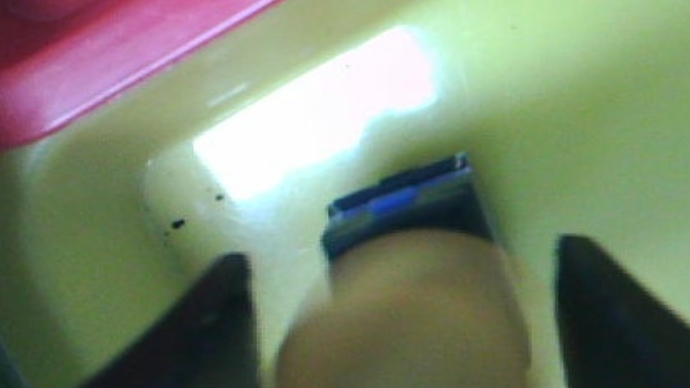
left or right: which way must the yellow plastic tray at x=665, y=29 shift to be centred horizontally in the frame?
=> left
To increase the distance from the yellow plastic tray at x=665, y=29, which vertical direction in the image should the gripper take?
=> down
